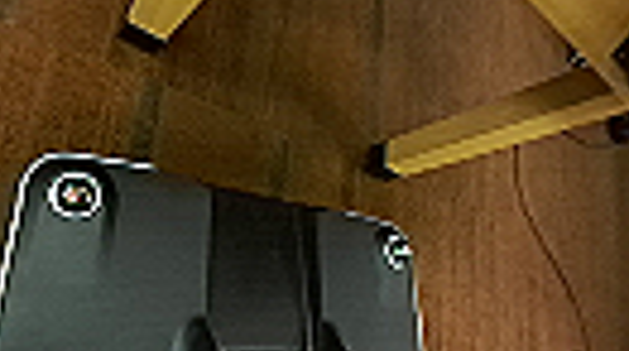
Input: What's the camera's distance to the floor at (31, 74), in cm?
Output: 73.1
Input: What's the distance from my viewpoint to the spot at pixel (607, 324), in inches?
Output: 79.0
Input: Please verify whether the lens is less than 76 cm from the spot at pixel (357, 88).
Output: No.
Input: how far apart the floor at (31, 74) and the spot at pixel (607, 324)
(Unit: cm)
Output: 235.3
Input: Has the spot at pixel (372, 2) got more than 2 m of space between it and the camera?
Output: No.
